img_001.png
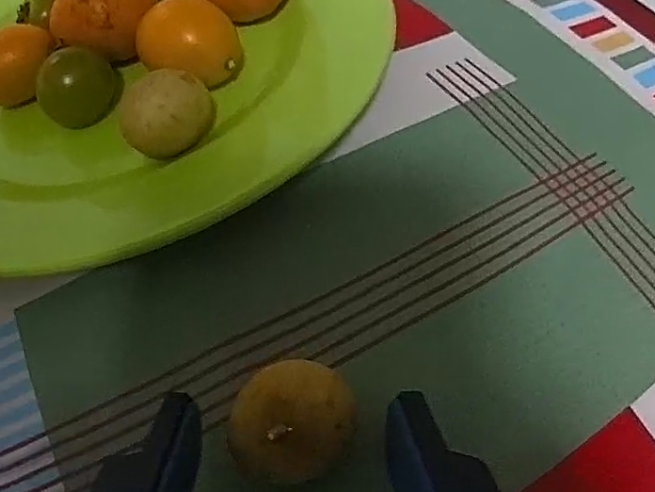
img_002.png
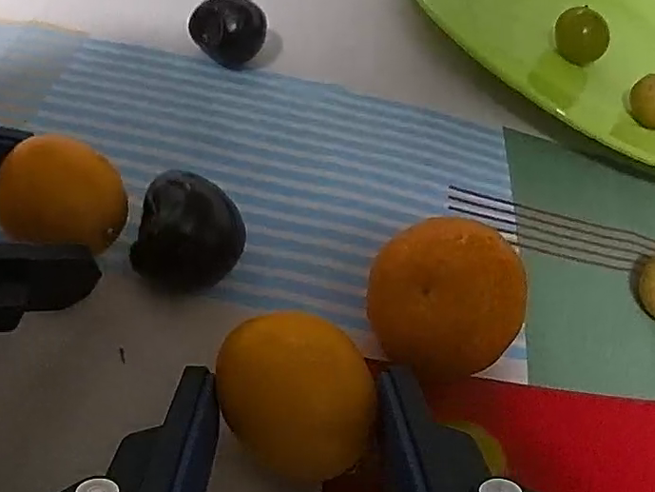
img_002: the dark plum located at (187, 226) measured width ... 1.0 inches
